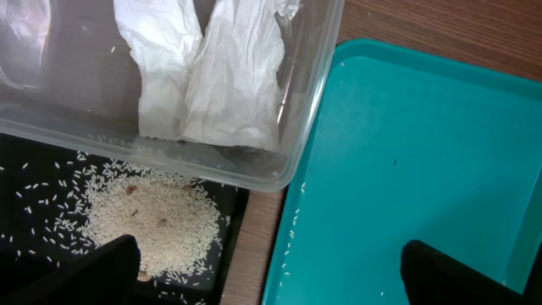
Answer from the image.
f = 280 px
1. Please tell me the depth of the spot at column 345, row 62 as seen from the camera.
0.29 meters from the camera.
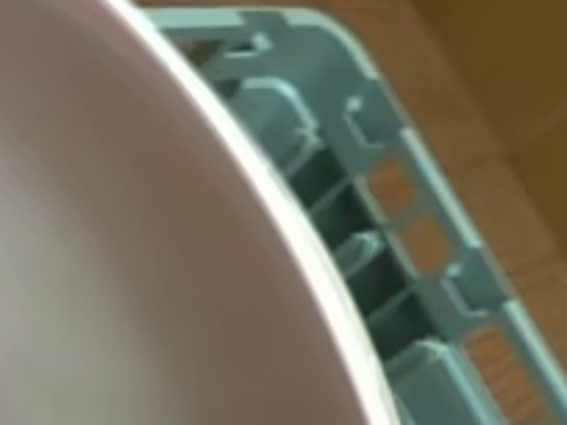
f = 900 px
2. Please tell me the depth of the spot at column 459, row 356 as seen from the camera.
0.41 meters from the camera.
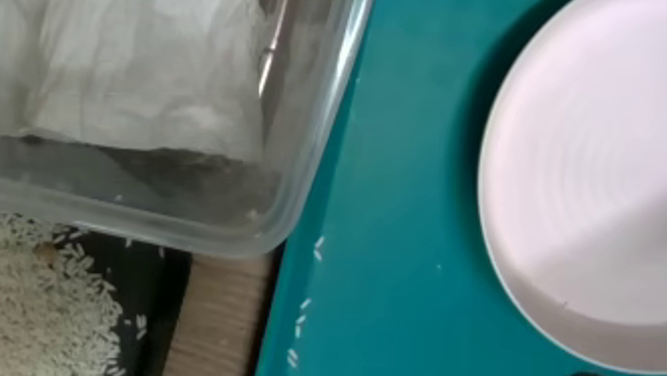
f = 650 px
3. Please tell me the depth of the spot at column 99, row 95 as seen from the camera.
0.23 meters from the camera.
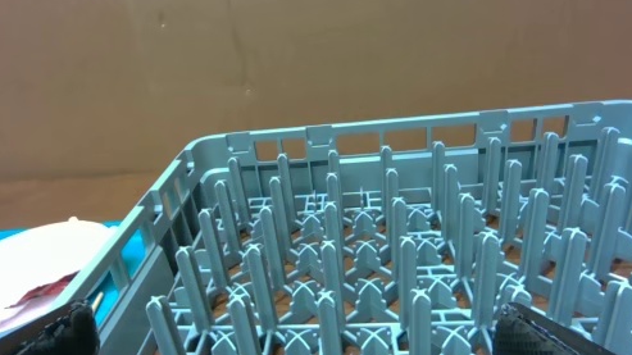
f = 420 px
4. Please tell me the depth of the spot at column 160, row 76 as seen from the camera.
0.60 meters from the camera.
